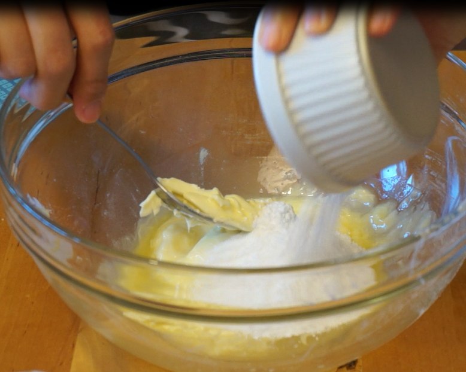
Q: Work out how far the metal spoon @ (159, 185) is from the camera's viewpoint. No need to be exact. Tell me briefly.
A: The z-distance from the camera to the metal spoon @ (159, 185) is 38 cm.
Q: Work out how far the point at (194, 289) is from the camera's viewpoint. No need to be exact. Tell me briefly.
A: The distance from the camera to the point at (194, 289) is 27 cm.
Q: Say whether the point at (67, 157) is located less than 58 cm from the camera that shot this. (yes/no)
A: Yes.
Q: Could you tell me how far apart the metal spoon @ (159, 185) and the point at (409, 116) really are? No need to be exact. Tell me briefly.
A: The 3D distance between the metal spoon @ (159, 185) and the point at (409, 116) comes to 15 cm.
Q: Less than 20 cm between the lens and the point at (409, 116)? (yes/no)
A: No.
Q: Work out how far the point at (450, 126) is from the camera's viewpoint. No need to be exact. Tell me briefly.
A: Looking through the camera, the point at (450, 126) is about 37 cm away.
